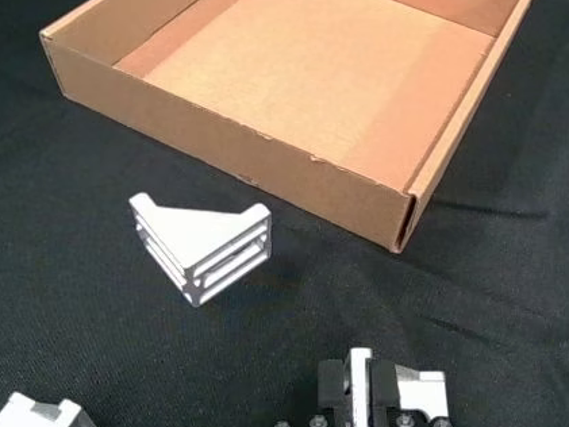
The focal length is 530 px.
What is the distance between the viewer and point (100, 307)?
0.220 meters

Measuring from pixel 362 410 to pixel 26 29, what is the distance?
0.306m

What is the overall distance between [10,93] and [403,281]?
231 mm

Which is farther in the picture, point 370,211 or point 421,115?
point 421,115

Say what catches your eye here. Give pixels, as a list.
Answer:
- silver angle iron (426, 392)

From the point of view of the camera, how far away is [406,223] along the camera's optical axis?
22.4cm

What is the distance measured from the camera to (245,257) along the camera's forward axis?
8.60 inches

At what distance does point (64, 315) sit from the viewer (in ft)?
0.714

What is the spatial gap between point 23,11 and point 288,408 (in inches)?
11.68

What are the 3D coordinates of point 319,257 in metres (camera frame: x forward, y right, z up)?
(0.238, 0.016, -0.019)

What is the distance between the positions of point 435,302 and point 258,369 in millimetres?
80

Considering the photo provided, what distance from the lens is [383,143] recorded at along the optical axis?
0.279m

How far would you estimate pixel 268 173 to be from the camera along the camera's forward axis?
0.247 metres

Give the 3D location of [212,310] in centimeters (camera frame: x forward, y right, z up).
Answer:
(22.1, -2.9, -3.9)

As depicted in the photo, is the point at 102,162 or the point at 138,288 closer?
the point at 138,288

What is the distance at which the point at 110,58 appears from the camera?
30.3 centimetres

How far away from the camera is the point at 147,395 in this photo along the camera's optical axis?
0.657ft

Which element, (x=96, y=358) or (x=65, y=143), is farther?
(x=65, y=143)
